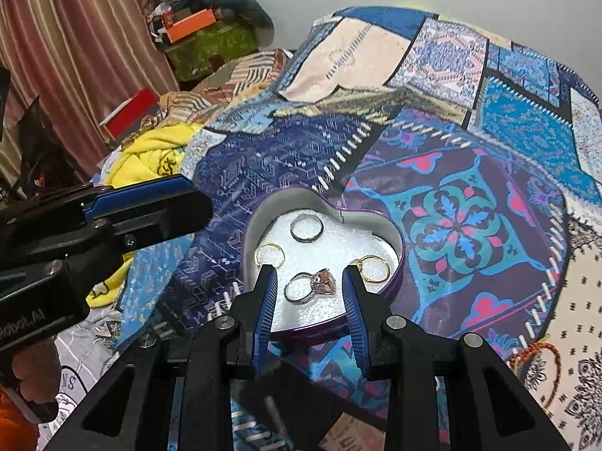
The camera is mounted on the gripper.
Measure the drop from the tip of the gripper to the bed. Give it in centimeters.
3.7
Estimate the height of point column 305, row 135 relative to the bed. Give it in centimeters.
0.0
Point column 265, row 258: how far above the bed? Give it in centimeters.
1.9
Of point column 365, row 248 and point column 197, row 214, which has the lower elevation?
point column 365, row 248
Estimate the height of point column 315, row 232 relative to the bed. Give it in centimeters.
1.7
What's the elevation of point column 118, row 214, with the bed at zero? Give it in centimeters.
11.5
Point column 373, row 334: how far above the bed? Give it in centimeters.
7.5
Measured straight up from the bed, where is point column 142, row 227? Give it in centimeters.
10.8
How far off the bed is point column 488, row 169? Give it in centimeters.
0.0
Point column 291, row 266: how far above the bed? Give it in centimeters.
1.9
